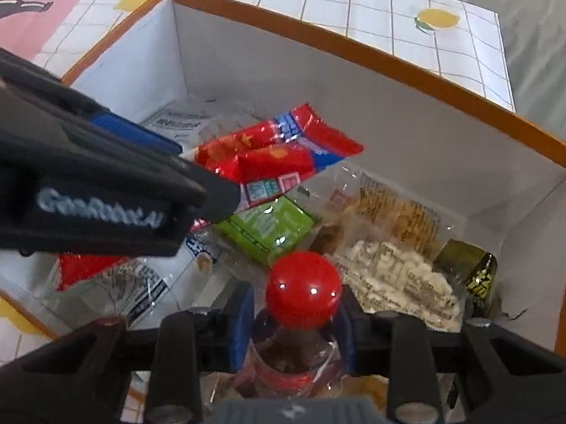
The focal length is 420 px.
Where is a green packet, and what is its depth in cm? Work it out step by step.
Location: (268, 231)
Edges: (243, 250), (286, 198)
Size in the image = √((286 − 243)² + (250 − 198)²) = 67 px
Physical size ≈ 4.0 cm
Distance = focal length × physical size ÷ size in the image = 420 × 4.0 ÷ 67 = 25.1 cm
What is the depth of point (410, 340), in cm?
8.1
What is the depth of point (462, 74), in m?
0.392
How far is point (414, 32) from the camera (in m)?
0.418
